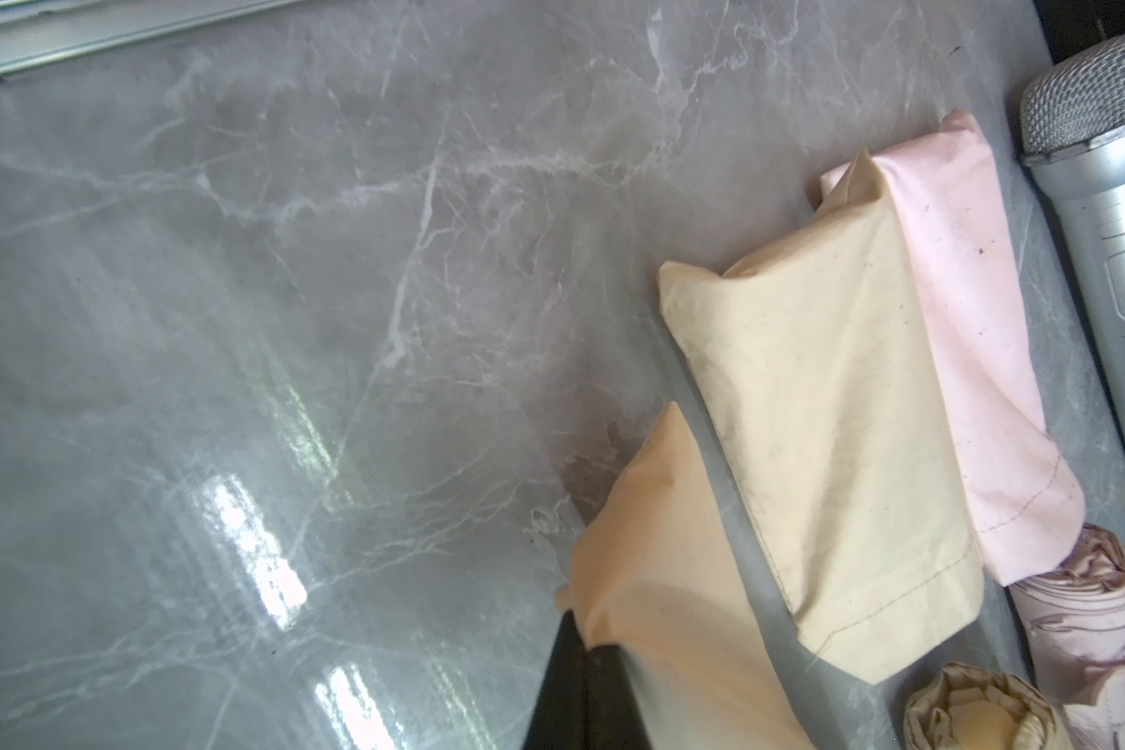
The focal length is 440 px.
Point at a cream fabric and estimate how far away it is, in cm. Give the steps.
Location: (799, 335)
Opposite edges: (735, 475), (938, 388)
Size in the image = √((938 - 735)² + (475 - 388)²) = 221 px
True size ≈ 7.1 cm
Depth = focal length · true size / size in the image = 440 · 7.1 / 221 = 14.1 cm
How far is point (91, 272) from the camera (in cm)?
10.8
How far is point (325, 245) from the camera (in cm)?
12.5
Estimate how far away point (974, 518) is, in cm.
18.1
